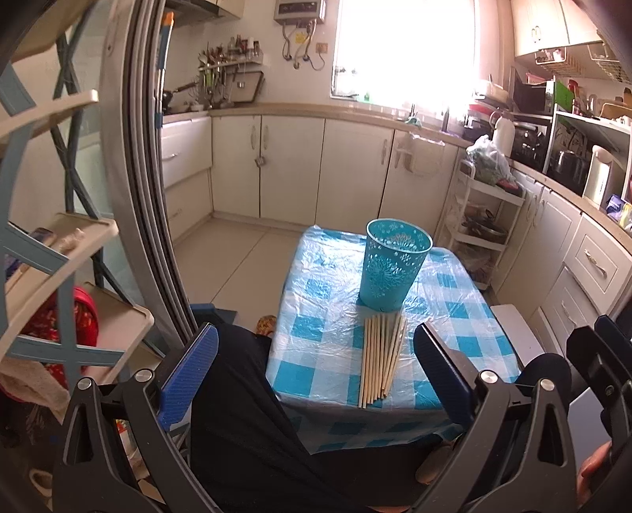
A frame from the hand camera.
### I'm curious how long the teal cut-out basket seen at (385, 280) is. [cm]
Looks like 19.2 cm.

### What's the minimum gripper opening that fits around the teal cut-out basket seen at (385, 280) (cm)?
It measures about 10.7 cm.

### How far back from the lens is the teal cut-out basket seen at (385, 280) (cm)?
Maybe 43.5 cm.

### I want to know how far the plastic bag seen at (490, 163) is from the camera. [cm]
I'd estimate 83.5 cm.

